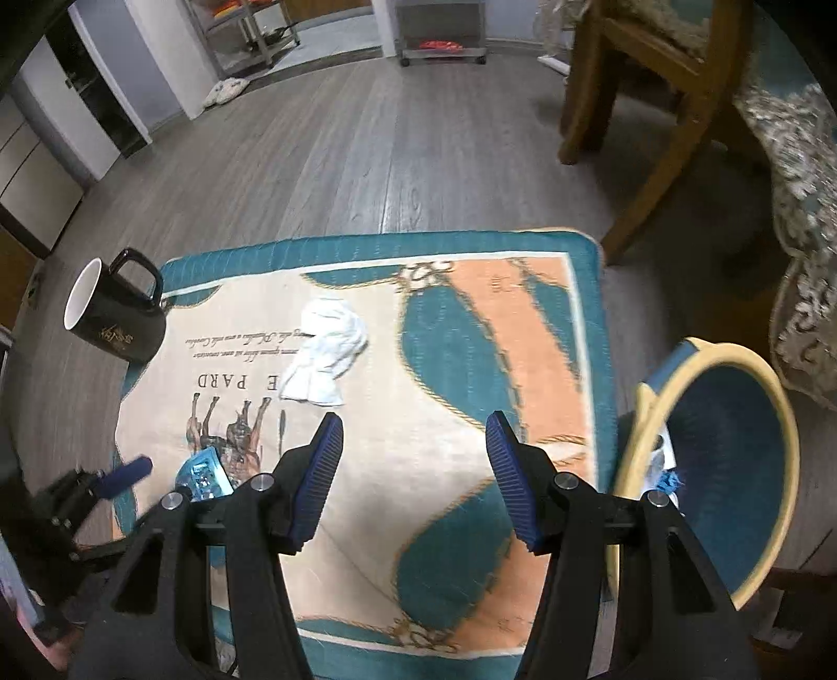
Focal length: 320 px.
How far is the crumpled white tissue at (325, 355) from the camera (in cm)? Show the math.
Actual size ≈ 8.7 cm
Opposite edges: (310, 403), (344, 300)
Size in pixels = √((344 - 310)² + (403 - 300)²) = 108 px
Distance from the camera = focal length × actual size / size in pixels = 320 × 8.7 / 108 = 25.8 cm
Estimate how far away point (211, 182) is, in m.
0.78
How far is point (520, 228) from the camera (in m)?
0.56
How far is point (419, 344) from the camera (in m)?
0.25
